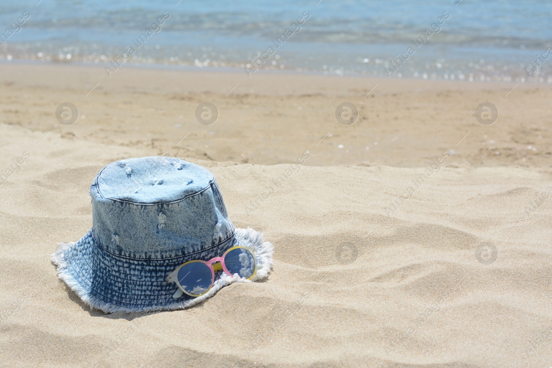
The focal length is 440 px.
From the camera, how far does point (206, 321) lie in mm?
2349

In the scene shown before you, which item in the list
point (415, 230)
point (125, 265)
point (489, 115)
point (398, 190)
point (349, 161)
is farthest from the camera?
point (489, 115)

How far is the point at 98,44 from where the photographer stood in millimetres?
10235

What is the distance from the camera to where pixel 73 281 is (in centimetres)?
263

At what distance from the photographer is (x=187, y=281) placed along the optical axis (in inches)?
96.4

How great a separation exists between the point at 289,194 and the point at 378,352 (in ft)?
5.79

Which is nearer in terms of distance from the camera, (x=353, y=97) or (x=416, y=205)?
(x=416, y=205)

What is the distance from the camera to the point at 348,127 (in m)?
5.81

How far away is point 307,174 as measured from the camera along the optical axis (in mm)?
4116

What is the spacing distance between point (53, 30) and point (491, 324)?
12.6 m

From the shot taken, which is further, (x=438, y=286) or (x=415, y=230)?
(x=415, y=230)

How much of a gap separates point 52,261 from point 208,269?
1.10 meters

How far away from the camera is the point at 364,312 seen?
239cm

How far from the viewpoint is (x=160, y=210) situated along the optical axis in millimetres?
2322

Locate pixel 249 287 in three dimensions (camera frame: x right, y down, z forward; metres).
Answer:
(-0.15, 0.58, 2.49)

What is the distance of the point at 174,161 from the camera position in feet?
9.05

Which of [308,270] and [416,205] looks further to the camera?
[416,205]

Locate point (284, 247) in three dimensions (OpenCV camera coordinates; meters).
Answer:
(0.06, 0.43, 3.04)

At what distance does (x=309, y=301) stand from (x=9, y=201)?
8.36 ft

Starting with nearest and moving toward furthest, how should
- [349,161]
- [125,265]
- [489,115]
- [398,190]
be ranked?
1. [125,265]
2. [398,190]
3. [349,161]
4. [489,115]

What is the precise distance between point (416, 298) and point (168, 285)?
1407mm

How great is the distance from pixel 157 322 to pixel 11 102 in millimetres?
5798

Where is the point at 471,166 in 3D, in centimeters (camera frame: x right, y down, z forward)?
(206, -18, 467)
